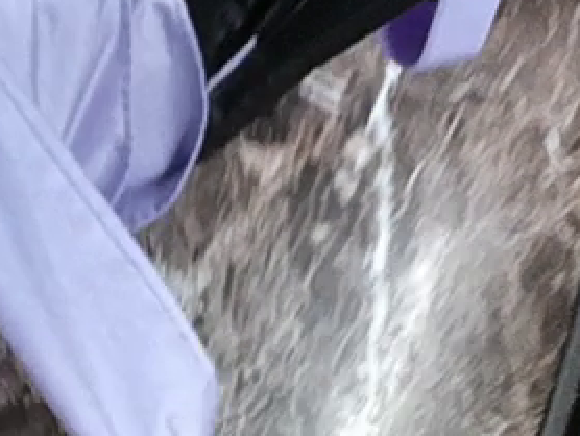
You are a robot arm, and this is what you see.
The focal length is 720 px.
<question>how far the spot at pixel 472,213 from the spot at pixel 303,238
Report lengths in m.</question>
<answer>0.064</answer>
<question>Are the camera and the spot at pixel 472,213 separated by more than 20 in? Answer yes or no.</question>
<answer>No</answer>
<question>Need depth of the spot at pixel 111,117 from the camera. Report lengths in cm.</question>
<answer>11.8</answer>
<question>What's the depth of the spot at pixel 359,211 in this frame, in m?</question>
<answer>0.235</answer>
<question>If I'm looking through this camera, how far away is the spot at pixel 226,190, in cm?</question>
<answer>22.6</answer>
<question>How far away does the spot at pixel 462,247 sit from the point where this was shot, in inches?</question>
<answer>9.5</answer>
